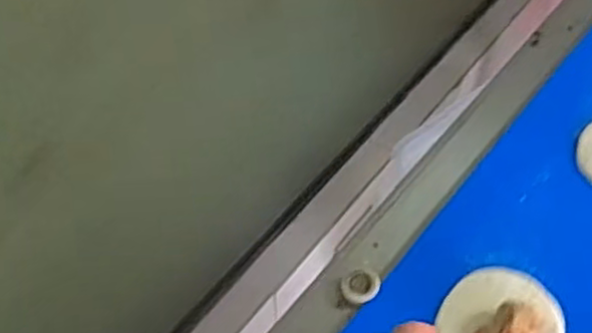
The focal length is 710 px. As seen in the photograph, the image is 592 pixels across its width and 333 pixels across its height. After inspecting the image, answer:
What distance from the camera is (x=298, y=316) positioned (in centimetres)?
58.1

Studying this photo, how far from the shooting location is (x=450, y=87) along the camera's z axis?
1373 millimetres

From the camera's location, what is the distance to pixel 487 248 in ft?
1.988

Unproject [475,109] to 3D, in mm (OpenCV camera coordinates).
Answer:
(181, -57, 708)

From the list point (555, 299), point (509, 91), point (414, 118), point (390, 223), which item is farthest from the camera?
point (414, 118)

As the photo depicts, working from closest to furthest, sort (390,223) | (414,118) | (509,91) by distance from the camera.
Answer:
(390,223)
(509,91)
(414,118)

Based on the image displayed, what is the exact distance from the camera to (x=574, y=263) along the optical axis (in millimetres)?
593

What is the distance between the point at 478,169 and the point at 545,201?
69 millimetres

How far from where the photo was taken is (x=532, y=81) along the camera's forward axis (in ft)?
2.363

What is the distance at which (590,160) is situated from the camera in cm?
64.9

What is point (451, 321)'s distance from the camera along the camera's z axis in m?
0.559

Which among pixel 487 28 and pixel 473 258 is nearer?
pixel 473 258

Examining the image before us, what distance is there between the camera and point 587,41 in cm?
75.1

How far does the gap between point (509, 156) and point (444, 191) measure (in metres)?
0.075

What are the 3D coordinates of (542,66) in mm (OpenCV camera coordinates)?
(259, -105, 735)

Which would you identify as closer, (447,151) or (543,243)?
(543,243)

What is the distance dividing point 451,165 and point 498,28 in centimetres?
86.7

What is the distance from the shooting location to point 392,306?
1.863 feet

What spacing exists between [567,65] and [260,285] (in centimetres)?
58.6

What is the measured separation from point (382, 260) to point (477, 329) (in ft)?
0.329

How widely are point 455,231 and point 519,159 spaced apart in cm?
10.5

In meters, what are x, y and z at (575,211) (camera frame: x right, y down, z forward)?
(0.252, 0.040, 0.624)

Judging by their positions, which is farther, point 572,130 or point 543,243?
point 572,130
